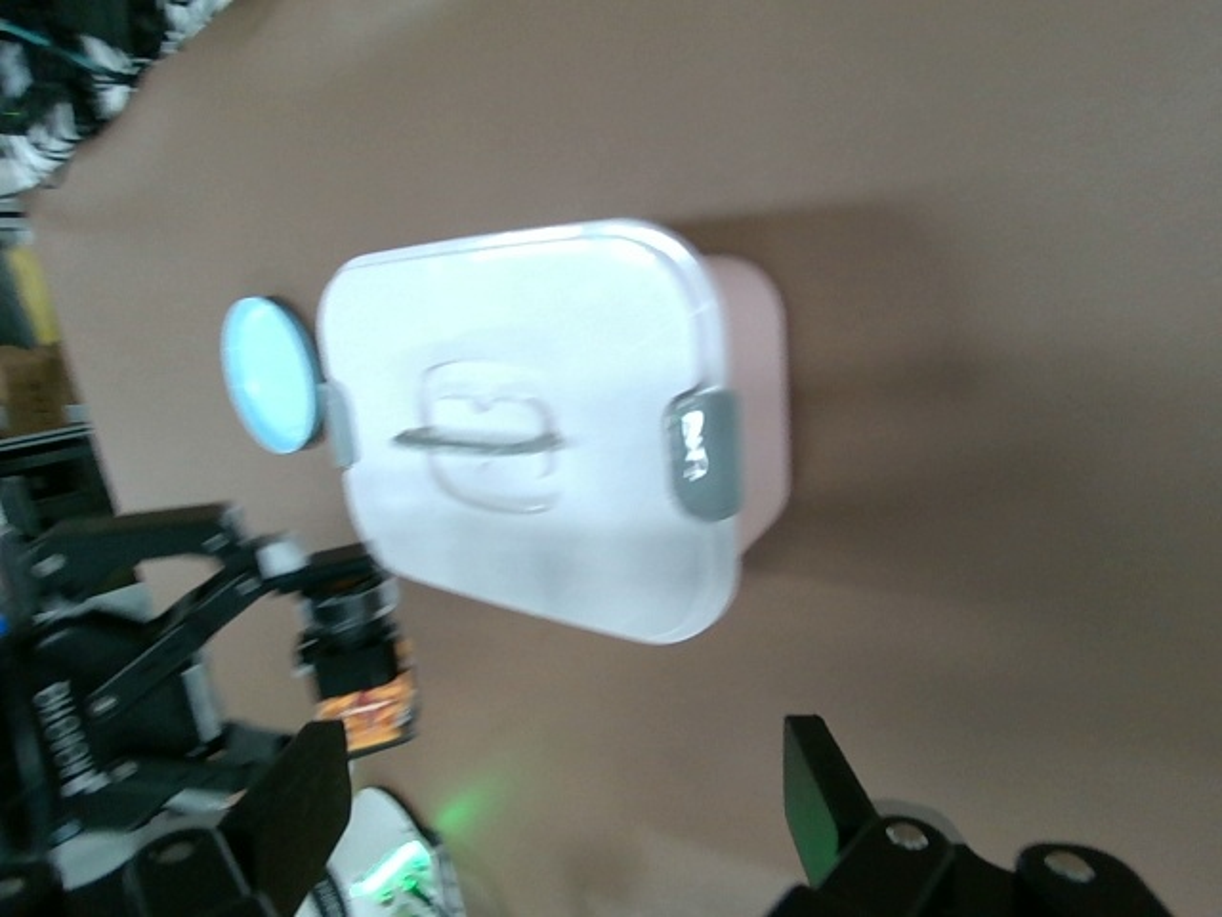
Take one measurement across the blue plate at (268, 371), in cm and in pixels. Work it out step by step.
Actual span ≈ 18.3 cm
Edges: (253, 296), (292, 452)
Apparent span = √((292 - 253)² + (452 - 296)²) = 161 px
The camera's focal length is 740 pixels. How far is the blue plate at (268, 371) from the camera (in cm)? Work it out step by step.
Distance from the camera = focal length · actual span / apparent span = 740 · 18.3 / 161 = 84.1 cm
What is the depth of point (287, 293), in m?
0.827
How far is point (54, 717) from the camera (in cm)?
25.8
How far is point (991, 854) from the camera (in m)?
0.500
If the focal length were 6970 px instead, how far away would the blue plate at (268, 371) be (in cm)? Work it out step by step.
Distance from the camera = focal length · actual span / apparent span = 6970 · 18.3 / 161 = 792.2 cm
